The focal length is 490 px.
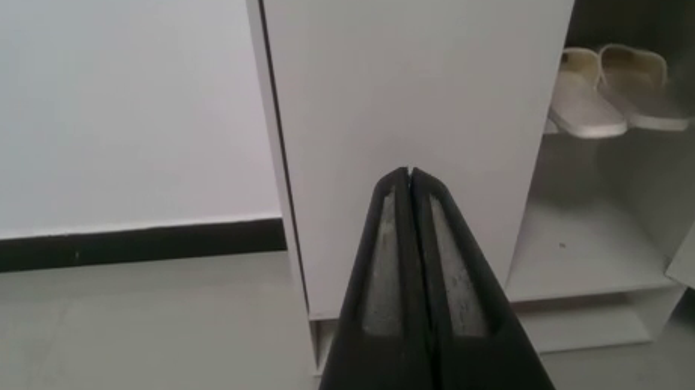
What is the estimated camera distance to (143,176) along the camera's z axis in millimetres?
779

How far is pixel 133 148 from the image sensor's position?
74.8 centimetres

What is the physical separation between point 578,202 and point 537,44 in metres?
0.408

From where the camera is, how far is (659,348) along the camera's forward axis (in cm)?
71.1

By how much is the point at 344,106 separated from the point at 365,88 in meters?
0.023

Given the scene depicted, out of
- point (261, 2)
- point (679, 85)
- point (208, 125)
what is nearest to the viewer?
point (261, 2)

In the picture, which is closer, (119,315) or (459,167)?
(459,167)

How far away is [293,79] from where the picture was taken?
398 millimetres

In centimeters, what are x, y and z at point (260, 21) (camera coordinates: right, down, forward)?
(-6.2, -12.5, 36.5)

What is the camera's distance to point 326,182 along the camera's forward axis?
18.32 inches

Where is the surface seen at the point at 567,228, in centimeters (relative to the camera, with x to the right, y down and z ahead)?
(31.7, 4.8, 70.2)

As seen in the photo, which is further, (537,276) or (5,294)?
(5,294)

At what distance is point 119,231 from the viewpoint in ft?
2.724

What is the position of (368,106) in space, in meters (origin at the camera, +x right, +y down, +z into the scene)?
(0.018, -0.075, 0.423)

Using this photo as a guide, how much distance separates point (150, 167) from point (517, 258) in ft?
1.821

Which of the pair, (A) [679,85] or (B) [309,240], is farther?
(A) [679,85]

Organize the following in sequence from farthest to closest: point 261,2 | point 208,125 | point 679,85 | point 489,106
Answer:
1. point 208,125
2. point 679,85
3. point 489,106
4. point 261,2

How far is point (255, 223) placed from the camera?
2.750ft

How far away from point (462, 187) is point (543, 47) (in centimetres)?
14.9

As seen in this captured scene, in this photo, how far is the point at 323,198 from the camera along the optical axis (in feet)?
1.563

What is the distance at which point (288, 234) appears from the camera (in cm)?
49.5

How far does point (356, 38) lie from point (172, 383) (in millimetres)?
568

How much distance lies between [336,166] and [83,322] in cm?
56.9
